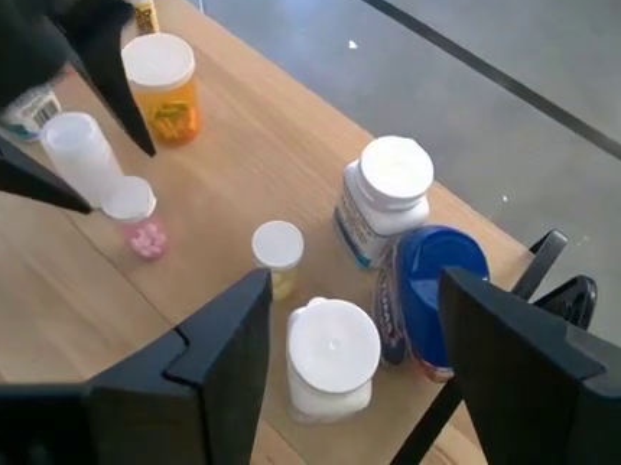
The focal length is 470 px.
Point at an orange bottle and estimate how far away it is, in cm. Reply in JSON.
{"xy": [161, 85], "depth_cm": 28.2}
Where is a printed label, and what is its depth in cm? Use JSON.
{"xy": [358, 230], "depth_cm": 26.9}
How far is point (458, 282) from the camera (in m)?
0.096
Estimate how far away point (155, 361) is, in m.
0.063
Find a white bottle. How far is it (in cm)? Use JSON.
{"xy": [331, 358], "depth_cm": 19.0}
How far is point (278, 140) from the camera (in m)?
0.352
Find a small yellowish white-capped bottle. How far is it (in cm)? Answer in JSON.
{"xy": [278, 251], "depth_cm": 23.8}
